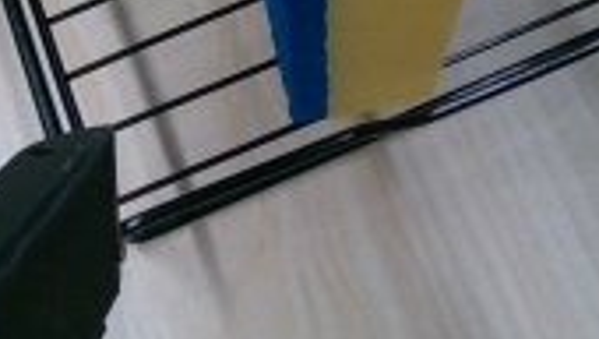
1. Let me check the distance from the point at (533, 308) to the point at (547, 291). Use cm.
The distance is about 0.6 cm.
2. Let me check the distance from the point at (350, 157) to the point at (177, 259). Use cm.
The distance is about 5.5 cm.
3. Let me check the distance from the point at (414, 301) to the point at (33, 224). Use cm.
The distance is about 14.1 cm.
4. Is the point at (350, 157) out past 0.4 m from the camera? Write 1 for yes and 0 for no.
0
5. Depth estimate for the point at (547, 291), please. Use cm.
19.9 cm, roughly.
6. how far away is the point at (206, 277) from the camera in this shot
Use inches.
Estimated at 8.2 in.
